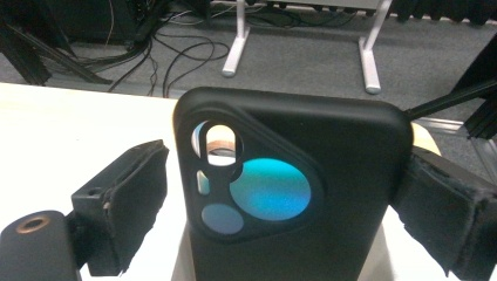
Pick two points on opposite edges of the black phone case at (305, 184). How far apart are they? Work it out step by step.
Actual size ≈ 6.9 cm
Edges: (183, 184), (396, 184)
Apparent size = 396 - 183 = 213 px
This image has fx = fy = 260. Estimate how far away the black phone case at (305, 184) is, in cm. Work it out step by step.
Distance from the camera = focal length * actual size / apparent size = 260 * 6.9 / 213 = 8.4 cm
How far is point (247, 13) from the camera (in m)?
1.801
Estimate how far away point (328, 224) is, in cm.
8.8
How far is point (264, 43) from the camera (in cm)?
155.4
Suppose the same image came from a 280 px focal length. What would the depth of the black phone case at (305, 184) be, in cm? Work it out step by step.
Distance from the camera = focal length * actual size / apparent size = 280 * 6.9 / 213 = 9.1 cm
